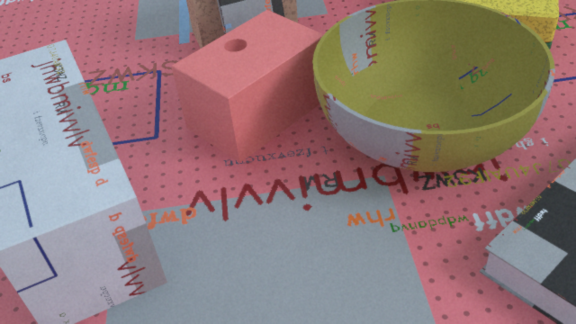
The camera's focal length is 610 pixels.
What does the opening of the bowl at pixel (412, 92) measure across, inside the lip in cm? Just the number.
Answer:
12
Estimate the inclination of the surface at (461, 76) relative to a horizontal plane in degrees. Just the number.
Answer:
41
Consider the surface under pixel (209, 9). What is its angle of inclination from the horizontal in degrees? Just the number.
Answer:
90
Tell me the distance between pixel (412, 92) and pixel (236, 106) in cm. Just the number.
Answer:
12
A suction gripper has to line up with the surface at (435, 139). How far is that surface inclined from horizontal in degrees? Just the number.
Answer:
89
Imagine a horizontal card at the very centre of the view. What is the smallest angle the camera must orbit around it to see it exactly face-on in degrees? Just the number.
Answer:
47
